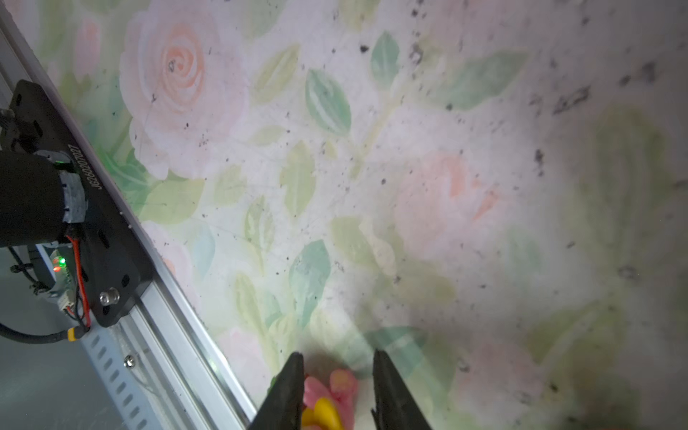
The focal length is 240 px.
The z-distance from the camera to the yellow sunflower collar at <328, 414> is 109 millimetres.
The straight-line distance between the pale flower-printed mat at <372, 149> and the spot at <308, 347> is 108 millimetres.
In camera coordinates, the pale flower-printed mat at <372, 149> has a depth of 118 millimetres.
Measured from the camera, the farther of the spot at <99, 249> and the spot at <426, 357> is the spot at <99, 249>.
